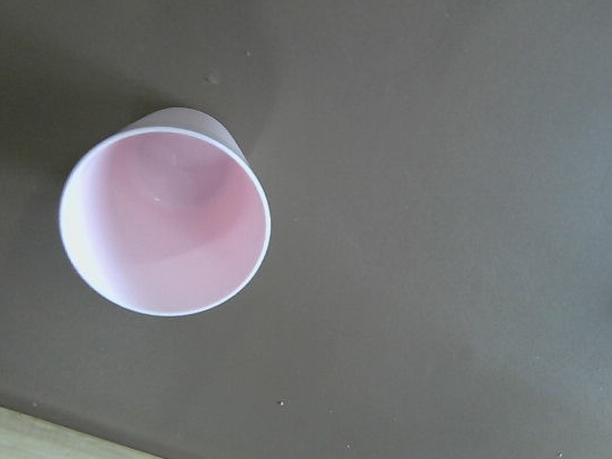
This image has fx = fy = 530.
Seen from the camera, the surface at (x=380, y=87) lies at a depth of 26.7cm.
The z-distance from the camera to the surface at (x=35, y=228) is 27.7cm.
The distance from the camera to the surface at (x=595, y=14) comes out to 26.5cm.
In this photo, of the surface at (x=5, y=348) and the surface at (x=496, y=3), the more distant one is the surface at (x=5, y=348).
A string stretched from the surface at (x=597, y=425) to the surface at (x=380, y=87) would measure 31.7cm.
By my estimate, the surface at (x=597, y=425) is 40.1cm from the camera.
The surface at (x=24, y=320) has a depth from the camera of 29.9cm.
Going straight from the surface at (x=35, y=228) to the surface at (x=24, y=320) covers 5.9cm.
